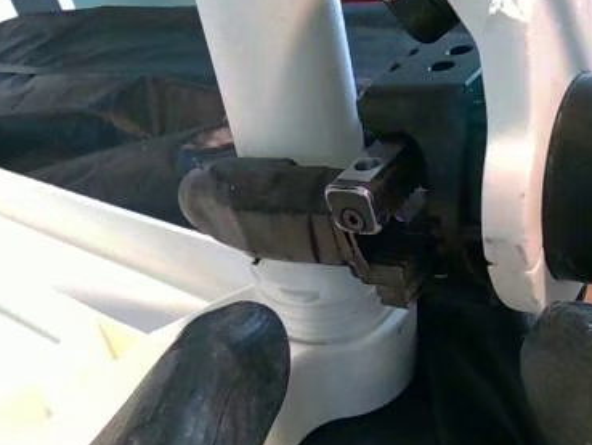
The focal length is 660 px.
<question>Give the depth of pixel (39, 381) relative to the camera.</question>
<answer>Pixel (39, 381) sits about 232mm away.</answer>
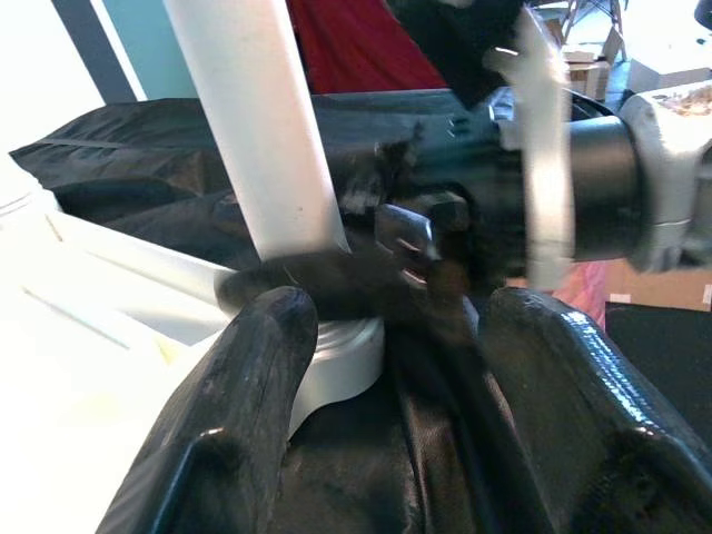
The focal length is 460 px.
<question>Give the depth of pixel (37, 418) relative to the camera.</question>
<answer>Pixel (37, 418) sits about 205mm away.</answer>
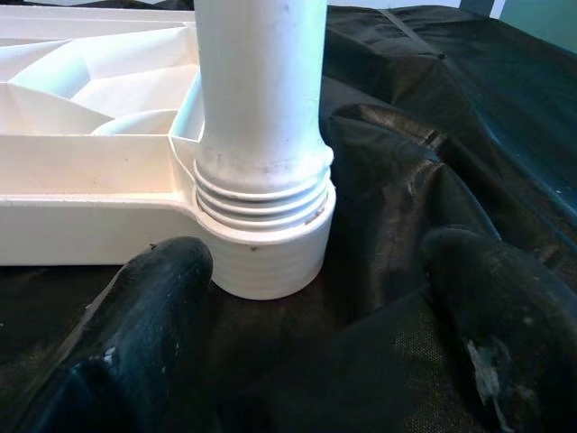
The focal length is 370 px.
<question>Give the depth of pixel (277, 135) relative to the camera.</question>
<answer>Pixel (277, 135) sits about 102mm away.</answer>
